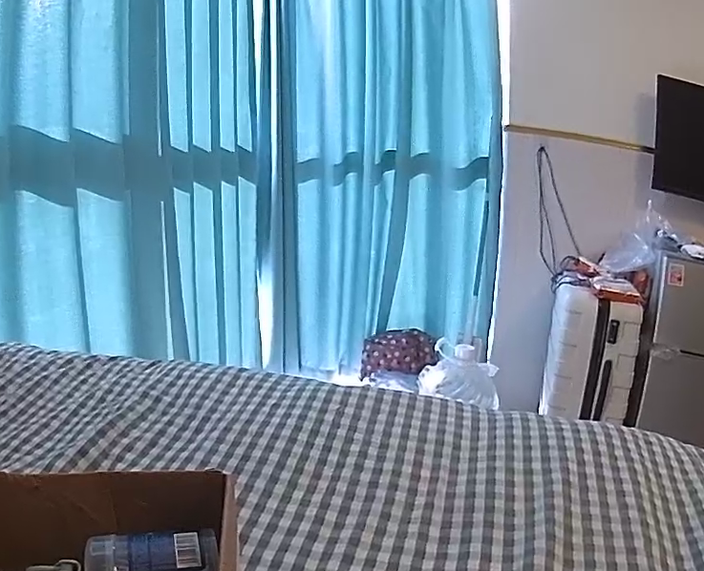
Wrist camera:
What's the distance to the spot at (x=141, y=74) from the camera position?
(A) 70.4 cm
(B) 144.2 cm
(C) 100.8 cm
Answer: B
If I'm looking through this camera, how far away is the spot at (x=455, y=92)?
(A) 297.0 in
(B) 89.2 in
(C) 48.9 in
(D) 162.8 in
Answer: B
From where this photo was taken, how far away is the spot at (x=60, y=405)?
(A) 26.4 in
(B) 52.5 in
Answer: A
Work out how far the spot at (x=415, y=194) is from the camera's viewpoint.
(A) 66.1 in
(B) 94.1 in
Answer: B
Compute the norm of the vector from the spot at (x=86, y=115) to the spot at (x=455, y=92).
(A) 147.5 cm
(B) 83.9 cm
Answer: A
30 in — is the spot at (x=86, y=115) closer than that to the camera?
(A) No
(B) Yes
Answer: A
